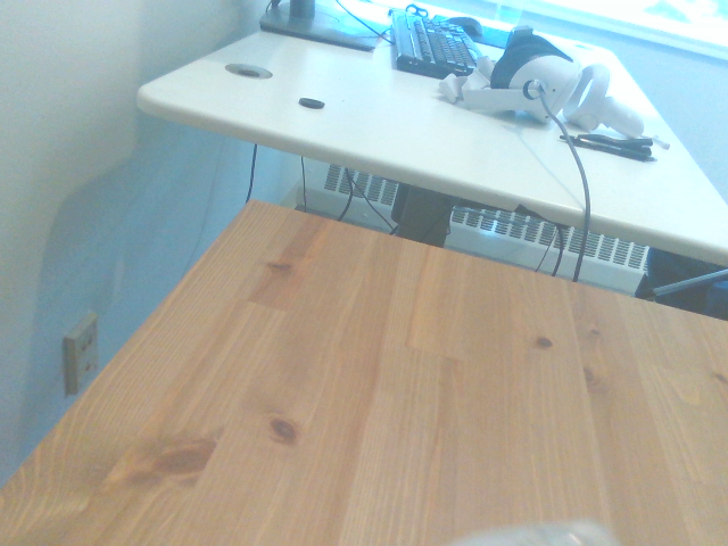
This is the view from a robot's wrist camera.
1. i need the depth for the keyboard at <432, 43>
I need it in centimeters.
Approx. 153.3cm.
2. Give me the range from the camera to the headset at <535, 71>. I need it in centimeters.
Approx. 118.6cm.
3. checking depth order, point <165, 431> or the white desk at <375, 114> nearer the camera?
Point <165, 431>.
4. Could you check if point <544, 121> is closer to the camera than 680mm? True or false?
False.
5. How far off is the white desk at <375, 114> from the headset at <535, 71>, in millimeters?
Approx. 311mm.
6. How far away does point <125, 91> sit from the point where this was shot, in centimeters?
Approx. 107.7cm.
